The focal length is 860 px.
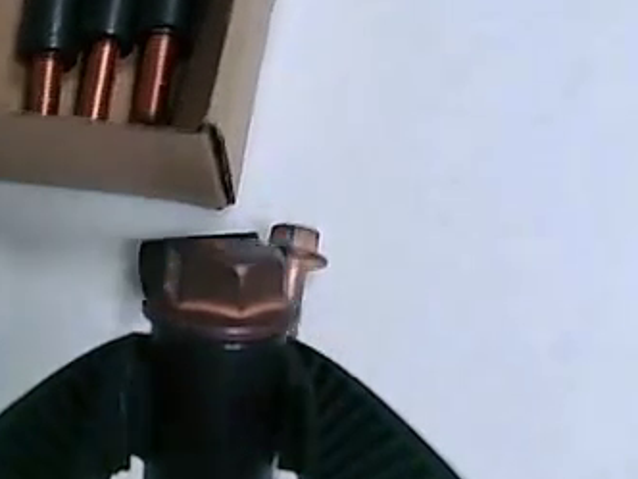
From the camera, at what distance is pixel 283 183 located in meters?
0.27

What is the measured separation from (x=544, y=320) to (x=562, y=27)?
3.81 inches

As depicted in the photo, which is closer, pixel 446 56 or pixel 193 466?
pixel 193 466

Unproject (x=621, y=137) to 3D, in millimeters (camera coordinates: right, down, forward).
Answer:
(90, -30, 270)

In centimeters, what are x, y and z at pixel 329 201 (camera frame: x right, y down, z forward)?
(0.3, -1.2, 26.5)

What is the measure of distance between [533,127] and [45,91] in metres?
0.16

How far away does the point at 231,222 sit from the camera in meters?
0.27

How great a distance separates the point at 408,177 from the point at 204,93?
0.07m

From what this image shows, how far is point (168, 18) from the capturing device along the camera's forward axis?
281 millimetres

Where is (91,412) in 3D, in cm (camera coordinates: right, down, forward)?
(-3.0, 2.3, 11.3)

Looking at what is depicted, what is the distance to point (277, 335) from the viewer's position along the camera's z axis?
0.415ft

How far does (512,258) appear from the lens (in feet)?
0.84

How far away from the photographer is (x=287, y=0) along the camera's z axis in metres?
0.29

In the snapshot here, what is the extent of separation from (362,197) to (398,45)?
0.06 metres

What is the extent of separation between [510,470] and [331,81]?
0.13 m

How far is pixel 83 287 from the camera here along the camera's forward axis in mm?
257

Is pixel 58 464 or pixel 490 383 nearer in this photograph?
pixel 58 464

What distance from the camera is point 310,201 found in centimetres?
26.6

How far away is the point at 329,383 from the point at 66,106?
192mm

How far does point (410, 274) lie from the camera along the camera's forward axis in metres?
0.26

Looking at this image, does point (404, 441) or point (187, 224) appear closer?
point (404, 441)
